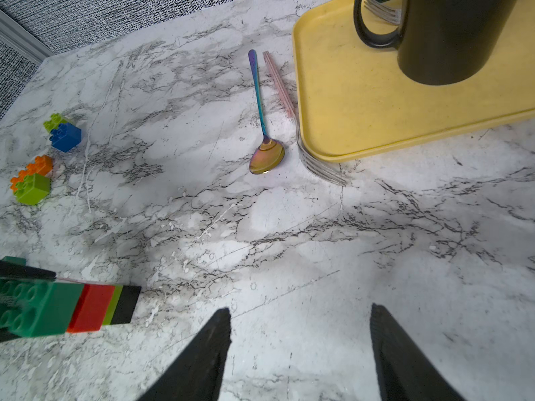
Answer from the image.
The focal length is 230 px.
<question>From the tips of the fingers, how far is it to the green toy block near (39,313) (metres)? Digits only.</question>
<answer>0.176</answer>
<question>From the tips of the fingers, how far is it to the fork near (385,13) (metres)? Digits only.</question>
<answer>0.316</answer>
